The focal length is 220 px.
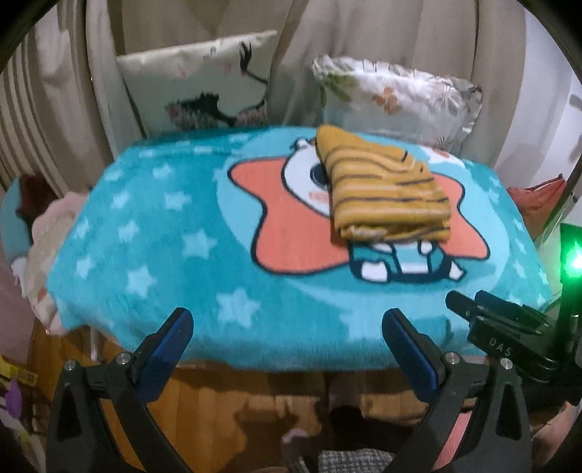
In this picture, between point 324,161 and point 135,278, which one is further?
point 324,161

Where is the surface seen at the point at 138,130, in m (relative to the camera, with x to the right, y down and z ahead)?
(-0.447, -0.347, 0.494)

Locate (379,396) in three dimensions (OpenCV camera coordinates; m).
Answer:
(0.409, 0.671, 0.773)

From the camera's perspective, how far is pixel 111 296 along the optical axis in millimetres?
257

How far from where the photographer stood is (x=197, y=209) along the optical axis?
1.159 ft

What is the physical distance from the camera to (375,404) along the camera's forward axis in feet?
2.467

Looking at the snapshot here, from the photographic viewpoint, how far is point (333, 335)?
0.243m

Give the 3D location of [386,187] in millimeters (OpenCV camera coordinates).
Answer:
(149, -88, 307)

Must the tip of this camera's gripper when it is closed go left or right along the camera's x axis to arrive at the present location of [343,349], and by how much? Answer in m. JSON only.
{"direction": "right", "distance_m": 0.066}

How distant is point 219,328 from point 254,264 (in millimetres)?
96

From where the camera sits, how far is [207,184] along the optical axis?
0.389 metres

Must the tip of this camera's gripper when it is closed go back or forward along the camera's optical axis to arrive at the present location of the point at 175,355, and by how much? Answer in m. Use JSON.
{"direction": "back", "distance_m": 0.045}

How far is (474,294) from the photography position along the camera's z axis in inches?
10.41

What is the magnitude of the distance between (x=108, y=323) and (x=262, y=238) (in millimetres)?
284

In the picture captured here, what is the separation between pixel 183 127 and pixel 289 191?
0.367m

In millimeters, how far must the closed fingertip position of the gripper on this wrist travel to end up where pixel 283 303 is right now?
139

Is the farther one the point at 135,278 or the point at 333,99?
the point at 333,99

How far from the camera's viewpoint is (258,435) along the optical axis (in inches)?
27.01

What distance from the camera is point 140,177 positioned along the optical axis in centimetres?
41.1

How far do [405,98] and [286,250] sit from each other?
0.479 meters

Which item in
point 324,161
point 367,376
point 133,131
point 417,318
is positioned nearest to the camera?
point 417,318

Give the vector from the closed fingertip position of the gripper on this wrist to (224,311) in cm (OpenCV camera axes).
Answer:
(-7.7, 4.5, 12.8)

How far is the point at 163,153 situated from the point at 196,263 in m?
0.349

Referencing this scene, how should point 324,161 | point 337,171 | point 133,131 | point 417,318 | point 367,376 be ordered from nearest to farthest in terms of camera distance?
point 417,318
point 337,171
point 324,161
point 133,131
point 367,376

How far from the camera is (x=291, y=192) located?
1.230 feet

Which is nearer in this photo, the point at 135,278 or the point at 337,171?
the point at 135,278

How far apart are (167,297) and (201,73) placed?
433mm
